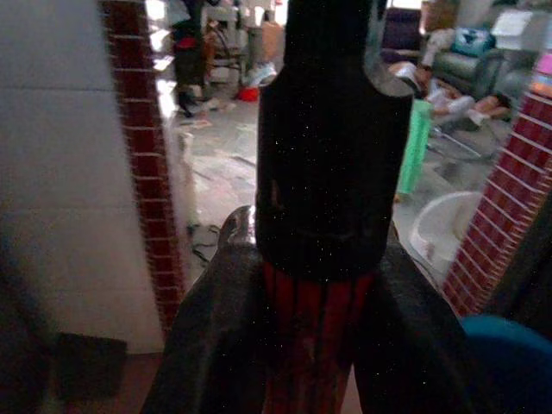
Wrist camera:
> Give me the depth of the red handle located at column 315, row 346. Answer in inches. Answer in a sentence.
The distance between the lens and the red handle located at column 315, row 346 is 2.7 inches.
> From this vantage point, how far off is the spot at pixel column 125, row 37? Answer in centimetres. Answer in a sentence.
The camera is separated from the spot at pixel column 125, row 37 by 53.3 centimetres.
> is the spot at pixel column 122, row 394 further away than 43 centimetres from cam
yes
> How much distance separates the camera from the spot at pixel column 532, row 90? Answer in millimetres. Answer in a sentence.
The camera is separated from the spot at pixel column 532, row 90 by 857 millimetres.
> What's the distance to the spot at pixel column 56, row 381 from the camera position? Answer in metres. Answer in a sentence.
The distance between the lens and the spot at pixel column 56, row 381 is 0.838 metres.
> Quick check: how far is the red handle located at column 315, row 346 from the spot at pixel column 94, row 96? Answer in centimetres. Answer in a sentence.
distance from the red handle located at column 315, row 346 to the spot at pixel column 94, row 96 is roughly 64.1 centimetres
